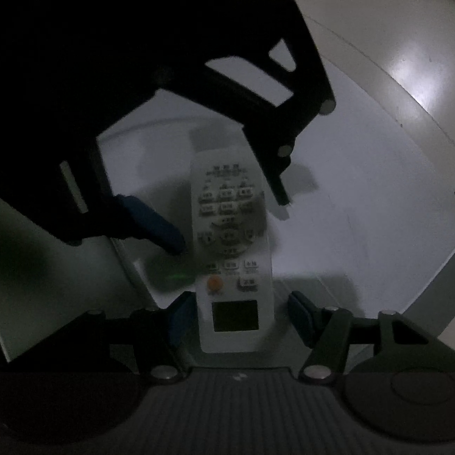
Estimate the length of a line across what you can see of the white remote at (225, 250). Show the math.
Real span: about 4.0 cm
Edges: (194, 252), (269, 248)
Apparent span = sqrt((269 - 194)^2 + (252 - 248)^2) = 75 px
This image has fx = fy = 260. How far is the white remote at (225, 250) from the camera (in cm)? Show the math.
Depth = focal length * real span / apparent span = 260 * 4.0 / 75 = 13.9 cm
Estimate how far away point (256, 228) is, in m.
0.14
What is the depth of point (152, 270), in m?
0.21
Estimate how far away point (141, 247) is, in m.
0.22
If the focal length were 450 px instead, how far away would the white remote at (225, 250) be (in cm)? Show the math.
Depth = focal length * real span / apparent span = 450 * 4.0 / 75 = 24.0 cm
